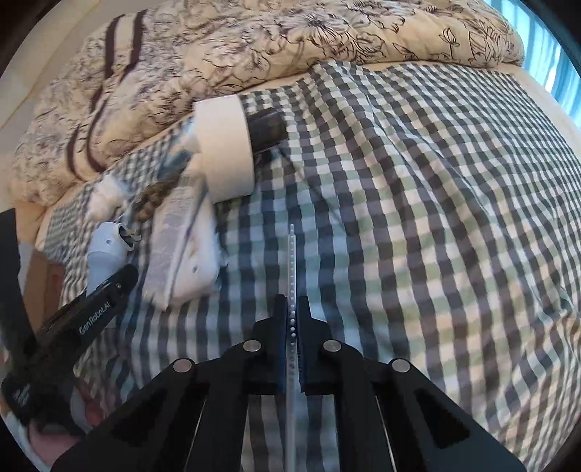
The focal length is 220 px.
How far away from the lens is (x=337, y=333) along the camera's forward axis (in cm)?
11.2

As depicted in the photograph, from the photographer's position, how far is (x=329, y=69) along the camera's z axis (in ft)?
0.614

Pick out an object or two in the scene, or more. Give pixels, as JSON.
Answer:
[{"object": "thin white perforated strip", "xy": [291, 261]}]

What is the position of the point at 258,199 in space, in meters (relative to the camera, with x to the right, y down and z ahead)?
(-0.022, -0.031, 0.158)

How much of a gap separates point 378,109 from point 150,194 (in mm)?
217

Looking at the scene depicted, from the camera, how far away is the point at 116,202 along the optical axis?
0.722 ft

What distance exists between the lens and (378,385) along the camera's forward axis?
0.061 meters

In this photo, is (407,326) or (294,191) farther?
(294,191)

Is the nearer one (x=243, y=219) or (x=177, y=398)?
(x=177, y=398)

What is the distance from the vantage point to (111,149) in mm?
254

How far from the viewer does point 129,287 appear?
0.464 feet

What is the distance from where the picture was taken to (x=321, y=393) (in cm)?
6.5

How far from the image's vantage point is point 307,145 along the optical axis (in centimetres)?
16.3

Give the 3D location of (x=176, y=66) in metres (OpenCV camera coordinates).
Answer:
(-0.154, -0.241, 0.205)

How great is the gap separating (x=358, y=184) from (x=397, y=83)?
139 millimetres

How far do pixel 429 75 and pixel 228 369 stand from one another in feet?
0.990

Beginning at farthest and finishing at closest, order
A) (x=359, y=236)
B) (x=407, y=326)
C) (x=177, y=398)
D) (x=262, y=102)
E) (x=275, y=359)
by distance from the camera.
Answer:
(x=262, y=102)
(x=359, y=236)
(x=407, y=326)
(x=275, y=359)
(x=177, y=398)

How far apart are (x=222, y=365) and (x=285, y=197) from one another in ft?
0.376
